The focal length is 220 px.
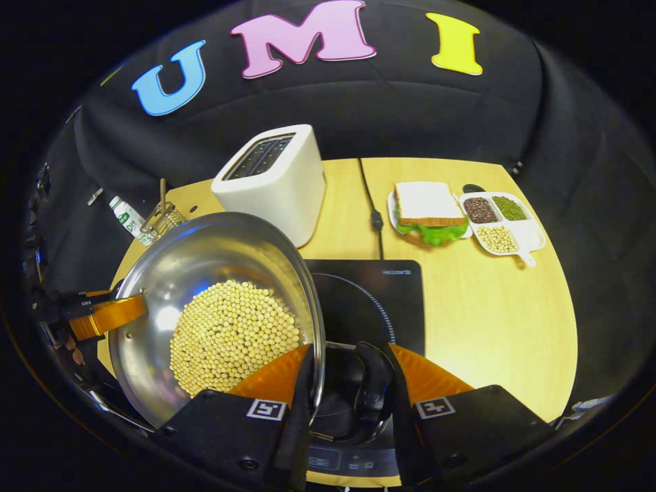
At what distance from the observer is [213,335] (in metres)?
0.189

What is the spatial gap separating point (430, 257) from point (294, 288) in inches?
9.33

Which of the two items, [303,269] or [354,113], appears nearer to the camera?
[303,269]

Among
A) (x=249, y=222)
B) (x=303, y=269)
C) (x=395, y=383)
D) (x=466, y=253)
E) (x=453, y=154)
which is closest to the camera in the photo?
(x=395, y=383)

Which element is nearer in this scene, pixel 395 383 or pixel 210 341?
pixel 395 383

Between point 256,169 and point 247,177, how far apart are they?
0.025 meters

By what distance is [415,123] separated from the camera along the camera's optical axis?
0.535 meters

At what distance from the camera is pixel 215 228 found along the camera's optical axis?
200 mm

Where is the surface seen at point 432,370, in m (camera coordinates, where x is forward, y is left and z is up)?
(0.085, -0.051, -0.071)

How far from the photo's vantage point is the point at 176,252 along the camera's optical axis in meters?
0.208

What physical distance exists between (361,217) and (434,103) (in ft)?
1.591

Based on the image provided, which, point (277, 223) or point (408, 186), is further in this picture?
point (408, 186)

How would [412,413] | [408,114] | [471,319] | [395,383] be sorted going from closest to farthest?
[412,413]
[395,383]
[471,319]
[408,114]

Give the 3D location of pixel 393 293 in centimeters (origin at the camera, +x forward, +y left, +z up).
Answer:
(24.6, -7.7, -6.3)

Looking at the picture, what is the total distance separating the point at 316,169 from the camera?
40.5 centimetres

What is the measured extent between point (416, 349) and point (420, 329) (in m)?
0.026

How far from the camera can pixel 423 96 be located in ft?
1.477

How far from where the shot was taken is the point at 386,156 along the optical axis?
0.659 meters

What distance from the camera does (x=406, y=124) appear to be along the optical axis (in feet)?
1.790

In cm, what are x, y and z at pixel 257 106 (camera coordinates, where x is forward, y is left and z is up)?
(51.8, 22.5, 47.6)

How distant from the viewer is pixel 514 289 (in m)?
0.244

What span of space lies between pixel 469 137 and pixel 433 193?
1.480ft

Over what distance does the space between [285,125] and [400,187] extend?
449mm
